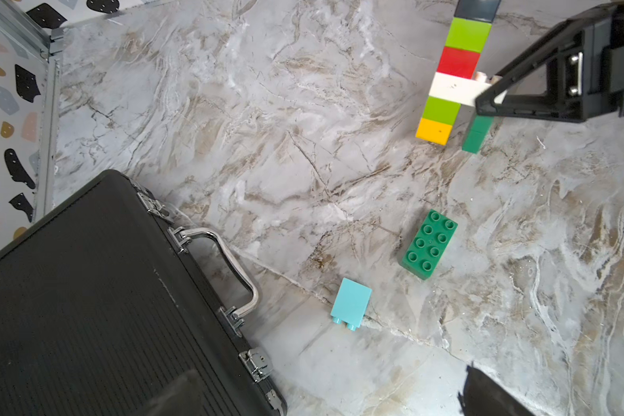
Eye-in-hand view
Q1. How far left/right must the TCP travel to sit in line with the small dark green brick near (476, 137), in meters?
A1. right by 0.149

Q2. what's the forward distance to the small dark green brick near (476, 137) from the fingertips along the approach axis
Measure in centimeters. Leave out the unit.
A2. 22.2

